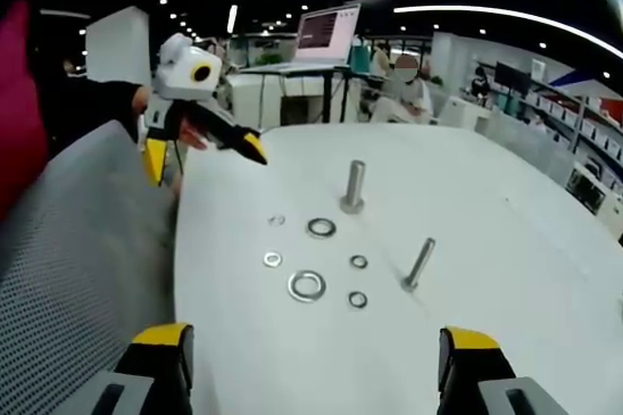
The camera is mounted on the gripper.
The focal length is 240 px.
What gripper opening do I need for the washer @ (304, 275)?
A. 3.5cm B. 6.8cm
A. 3.5cm
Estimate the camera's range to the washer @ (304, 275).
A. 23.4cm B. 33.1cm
A. 23.4cm
